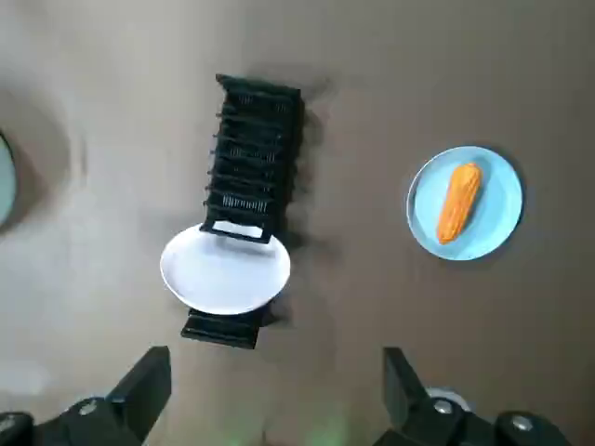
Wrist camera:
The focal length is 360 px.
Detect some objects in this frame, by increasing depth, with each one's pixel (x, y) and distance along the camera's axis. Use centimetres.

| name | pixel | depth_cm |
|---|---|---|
| white plate | [211, 273] | 53.1 |
| black dish rack | [258, 137] | 55.1 |
| orange corn cob | [465, 182] | 55.5 |
| light blue plate | [7, 174] | 58.9 |
| light blue plate | [497, 211] | 59.4 |

